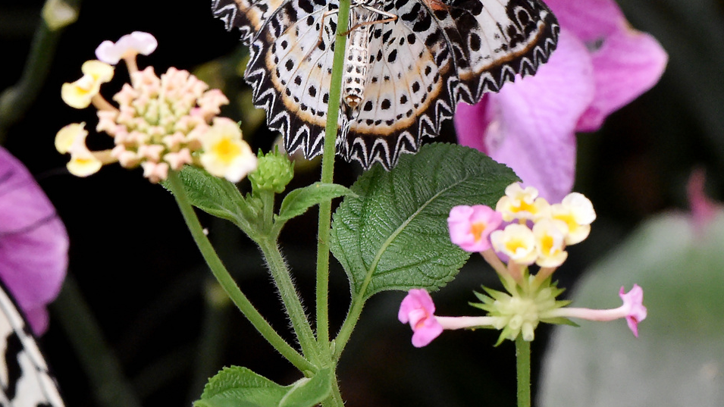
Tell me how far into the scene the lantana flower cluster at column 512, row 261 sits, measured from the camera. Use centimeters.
~25.5 cm

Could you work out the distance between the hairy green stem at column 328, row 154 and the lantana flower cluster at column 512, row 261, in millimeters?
~36 mm

